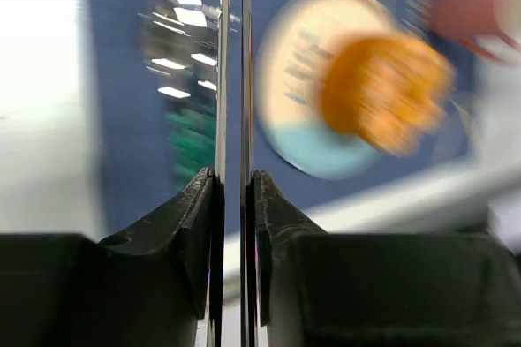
For the fingertips to be even with the pink mug @ (480, 3), the arm must advance 27 cm.
The lateral move that lines the hand up with the pink mug @ (480, 3) is 26 cm to the right.
